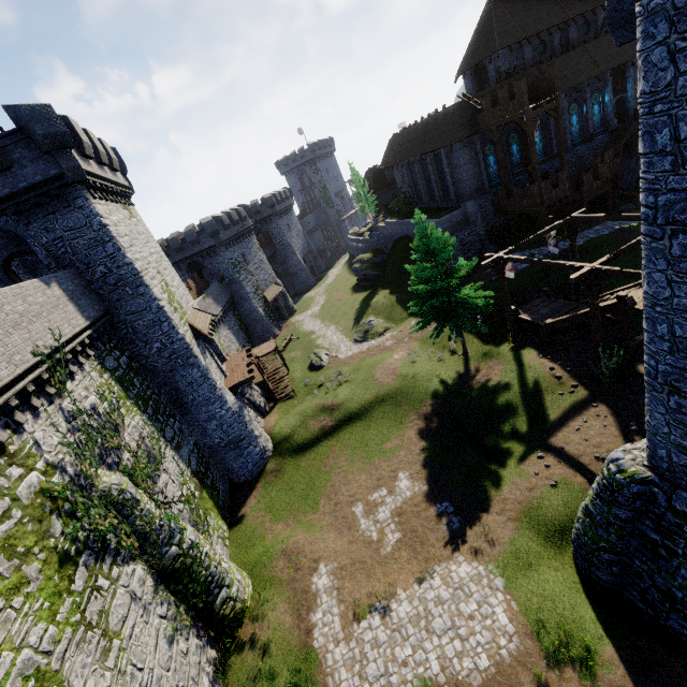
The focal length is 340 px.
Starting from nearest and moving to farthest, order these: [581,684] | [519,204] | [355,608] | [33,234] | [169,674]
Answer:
1. [581,684]
2. [169,674]
3. [355,608]
4. [33,234]
5. [519,204]

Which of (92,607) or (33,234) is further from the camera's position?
(33,234)

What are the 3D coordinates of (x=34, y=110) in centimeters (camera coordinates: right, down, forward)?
(-1371, -1037, 1526)

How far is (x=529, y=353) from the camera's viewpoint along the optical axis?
893 inches

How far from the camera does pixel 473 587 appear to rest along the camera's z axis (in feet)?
42.5

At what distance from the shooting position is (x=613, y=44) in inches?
1437

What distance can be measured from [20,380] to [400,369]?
22.1 meters

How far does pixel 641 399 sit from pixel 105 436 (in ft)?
79.9

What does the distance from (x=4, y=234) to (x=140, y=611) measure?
62.4ft

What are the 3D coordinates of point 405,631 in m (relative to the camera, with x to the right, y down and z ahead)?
(2.26, 10.57, 12.60)

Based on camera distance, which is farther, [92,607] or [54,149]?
[54,149]

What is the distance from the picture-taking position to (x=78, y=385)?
46.6 feet

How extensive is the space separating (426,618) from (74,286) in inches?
839

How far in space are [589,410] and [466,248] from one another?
897 inches

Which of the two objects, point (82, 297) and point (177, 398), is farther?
point (177, 398)

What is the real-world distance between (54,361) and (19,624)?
8231mm

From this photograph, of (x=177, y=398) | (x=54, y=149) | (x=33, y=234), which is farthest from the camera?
(x=177, y=398)

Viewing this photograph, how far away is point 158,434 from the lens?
58.5 ft

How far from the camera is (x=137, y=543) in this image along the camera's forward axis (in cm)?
1256

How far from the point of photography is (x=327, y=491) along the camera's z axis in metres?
20.8

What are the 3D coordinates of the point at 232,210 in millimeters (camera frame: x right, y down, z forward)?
(-14605, -17427, 45156)

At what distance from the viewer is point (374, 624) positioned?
13.2 metres

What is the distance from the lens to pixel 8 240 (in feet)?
58.3
